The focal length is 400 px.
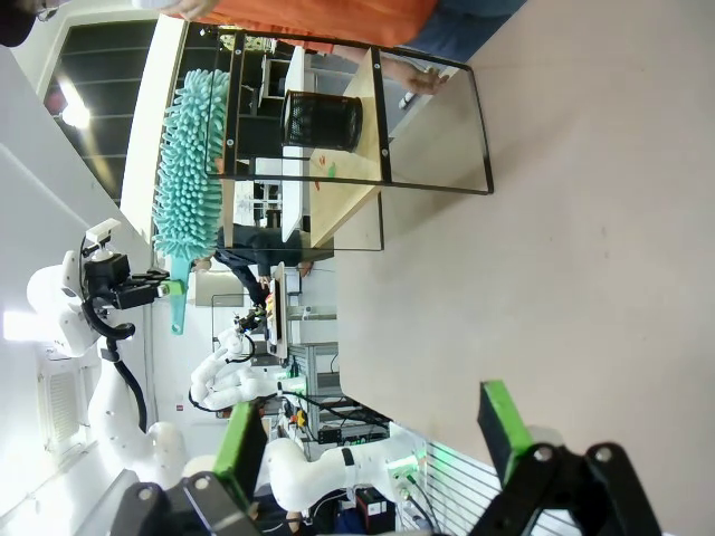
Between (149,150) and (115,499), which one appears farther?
(149,150)

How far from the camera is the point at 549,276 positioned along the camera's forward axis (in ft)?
1.370

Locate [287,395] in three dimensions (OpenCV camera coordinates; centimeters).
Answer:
(-44.3, 74.9, 242.0)

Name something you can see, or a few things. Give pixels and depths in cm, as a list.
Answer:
- shelf (370, 117): 48.6 cm
- duster (184, 162): 49.7 cm

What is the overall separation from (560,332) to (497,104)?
1.007ft

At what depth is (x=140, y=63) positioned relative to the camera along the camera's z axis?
4.996m

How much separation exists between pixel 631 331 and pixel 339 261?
98.7 cm

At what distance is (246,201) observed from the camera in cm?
501.0

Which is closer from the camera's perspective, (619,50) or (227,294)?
(619,50)

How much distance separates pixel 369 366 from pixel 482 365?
47.9 centimetres

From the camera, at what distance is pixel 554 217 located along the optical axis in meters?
0.406

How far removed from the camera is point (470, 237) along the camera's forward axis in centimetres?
56.7

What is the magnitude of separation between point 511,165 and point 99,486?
3.939 meters

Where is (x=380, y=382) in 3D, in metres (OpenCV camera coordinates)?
(0.051, 0.247, 0.913)

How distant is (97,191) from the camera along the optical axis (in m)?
3.288

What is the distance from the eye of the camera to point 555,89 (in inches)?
15.04

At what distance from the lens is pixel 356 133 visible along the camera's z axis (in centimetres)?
52.4

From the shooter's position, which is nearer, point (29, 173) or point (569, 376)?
point (569, 376)
